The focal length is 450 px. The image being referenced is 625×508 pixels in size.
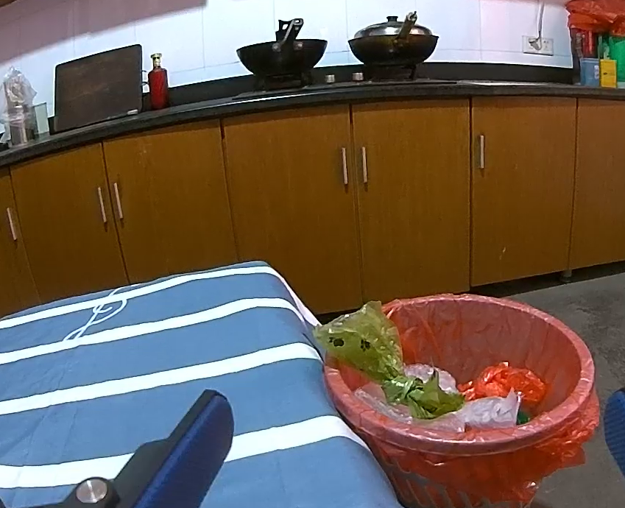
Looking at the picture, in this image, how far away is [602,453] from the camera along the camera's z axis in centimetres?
77.2

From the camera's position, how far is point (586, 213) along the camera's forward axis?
4.705 feet

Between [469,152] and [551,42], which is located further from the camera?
[551,42]

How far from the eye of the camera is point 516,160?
1.354m

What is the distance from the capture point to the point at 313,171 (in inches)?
52.17

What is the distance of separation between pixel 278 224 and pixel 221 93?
723 millimetres

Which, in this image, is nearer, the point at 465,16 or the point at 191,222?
the point at 191,222

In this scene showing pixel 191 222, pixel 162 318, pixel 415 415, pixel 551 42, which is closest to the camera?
pixel 415 415

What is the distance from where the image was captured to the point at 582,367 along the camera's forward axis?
37.6 centimetres

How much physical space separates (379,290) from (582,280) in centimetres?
84.1

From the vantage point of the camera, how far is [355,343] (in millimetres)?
429

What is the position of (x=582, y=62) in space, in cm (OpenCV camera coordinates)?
(115.9, -88.9, 163.3)

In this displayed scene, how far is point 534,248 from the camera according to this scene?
1466 mm

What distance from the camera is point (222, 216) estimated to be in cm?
134.5

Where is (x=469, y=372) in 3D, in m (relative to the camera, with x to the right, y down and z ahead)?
(0.206, 0.159, 0.563)

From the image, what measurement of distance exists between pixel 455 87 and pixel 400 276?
63.1 centimetres

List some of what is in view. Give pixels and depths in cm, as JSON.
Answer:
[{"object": "red bag", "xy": [495, 325], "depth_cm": 53.5}, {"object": "green plastic bag", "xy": [369, 340], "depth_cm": 43.0}, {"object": "red plastic basket", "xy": [479, 495], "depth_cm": 33.6}]

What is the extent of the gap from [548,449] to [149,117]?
127.1 centimetres
